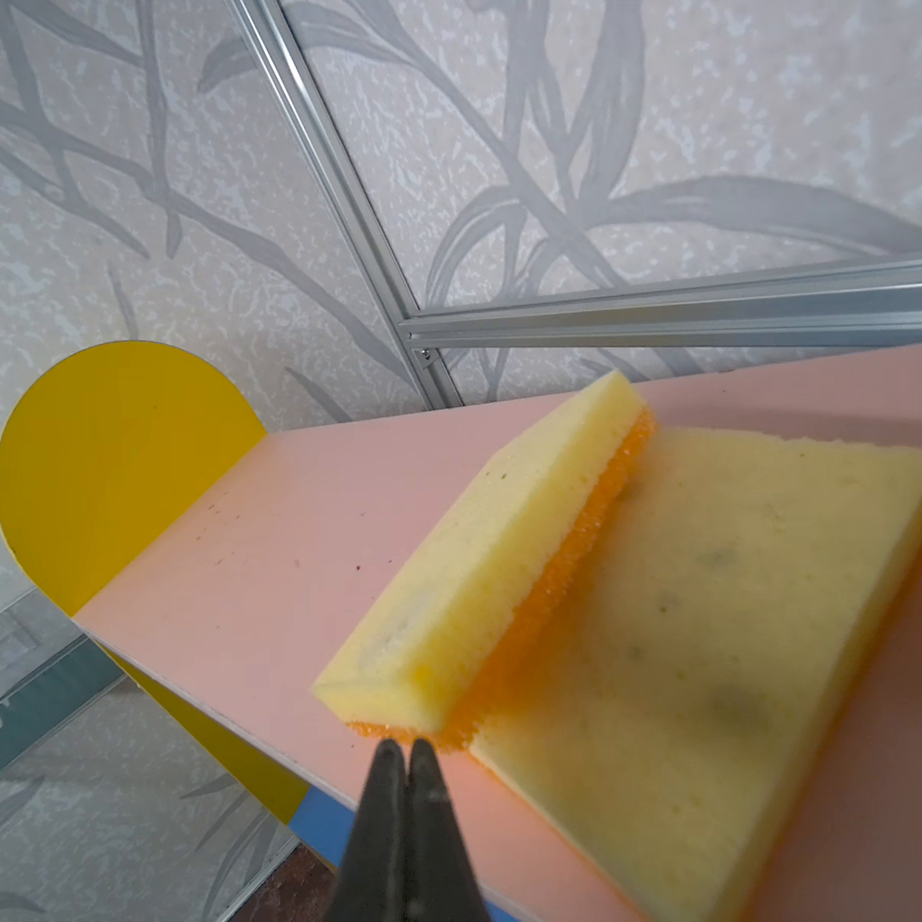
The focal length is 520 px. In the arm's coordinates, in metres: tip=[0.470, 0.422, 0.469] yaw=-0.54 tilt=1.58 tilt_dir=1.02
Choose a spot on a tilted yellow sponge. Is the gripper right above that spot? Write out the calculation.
Tilted yellow sponge: at (484, 559)
Where the gripper would land: (492, 902)
Error right in the image ≈ 0.025 m
Error up in the image ≈ 0.044 m
Image right, in the arm's axes = (cos(yaw), sin(yaw)) = (cos(-0.54), sin(-0.54)) = (0.858, -0.514)
Image up, in the arm's axes = (-sin(yaw), cos(yaw)) = (0.514, 0.858)
Move = error right · image right + error up · image up = 0.025 · (0.858, -0.514) + 0.044 · (0.514, 0.858) = (0.044, 0.025) m
New position = tip + move = (0.470, 0.422) + (0.044, 0.025) = (0.514, 0.447) m
Distance to move = √(0.044² + 0.025²) = 0.051 m
Lined up (within 0.02 m)? 0.051 ≥ 0.02, so no
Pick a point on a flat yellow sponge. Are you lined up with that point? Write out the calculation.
Flat yellow sponge: at (701, 623)
Where the gripper would land: (492, 902)
Error right in the image ≈ 0.066 m
Error up in the image ≈ 0.027 m
Image right, in the arm's axes = (cos(yaw), sin(yaw)) = (cos(-0.54), sin(-0.54)) = (0.858, -0.514)
Image up, in the arm's axes = (-sin(yaw), cos(yaw)) = (0.514, 0.858)
Move = error right · image right + error up · image up = 0.066 · (0.858, -0.514) + 0.027 · (0.514, 0.858) = (0.071, -0.011) m
New position = tip + move = (0.470, 0.422) + (0.071, -0.011) = (0.541, 0.411) m
Distance to move = √(0.071² + (-0.011)²) = 0.072 m
Lined up (within 0.02 m)? 0.072 ≥ 0.02, so no
